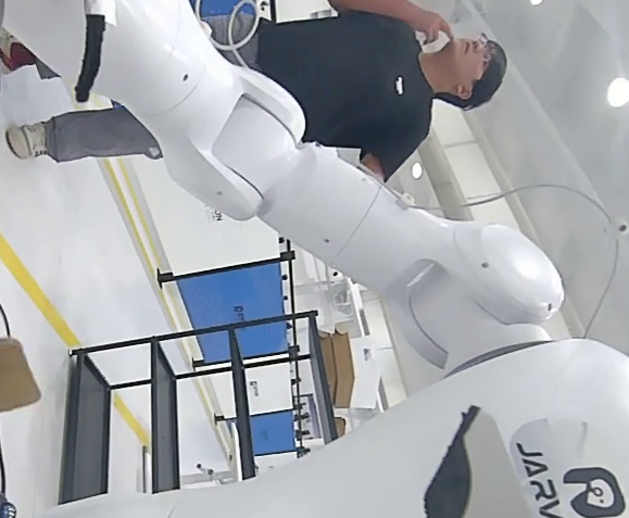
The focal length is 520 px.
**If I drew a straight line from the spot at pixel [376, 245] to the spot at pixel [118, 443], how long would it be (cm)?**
238 cm

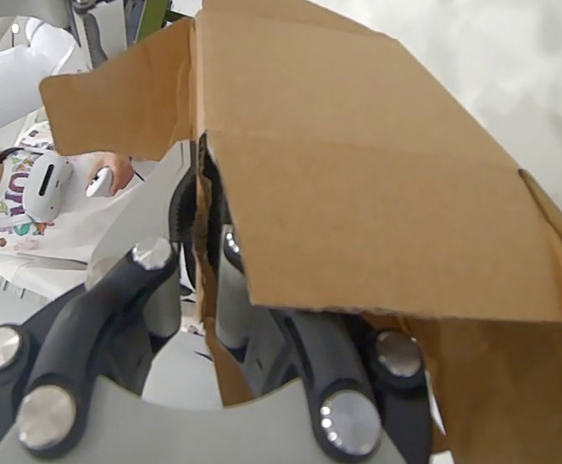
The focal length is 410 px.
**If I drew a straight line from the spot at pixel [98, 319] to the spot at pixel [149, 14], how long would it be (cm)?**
97 cm

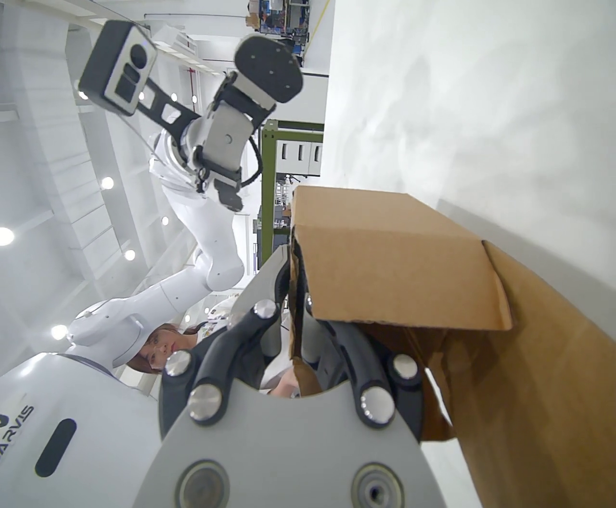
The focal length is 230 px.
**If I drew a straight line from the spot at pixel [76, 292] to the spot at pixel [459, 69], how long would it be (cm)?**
536 cm

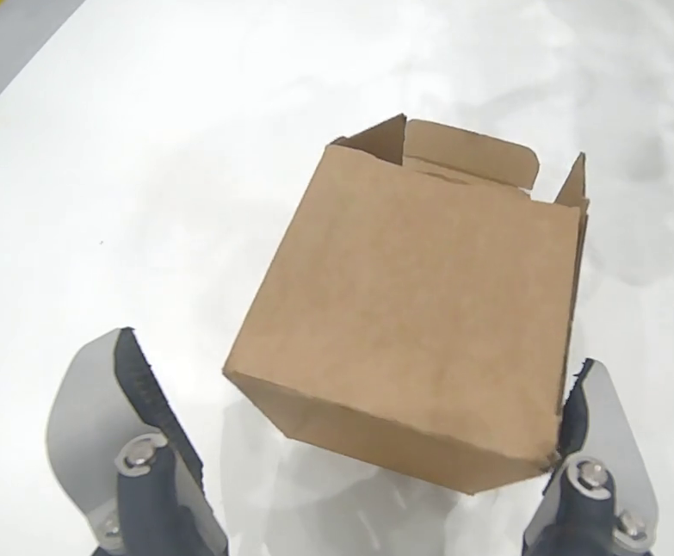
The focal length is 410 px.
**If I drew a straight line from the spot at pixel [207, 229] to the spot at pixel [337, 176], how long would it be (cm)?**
12 cm

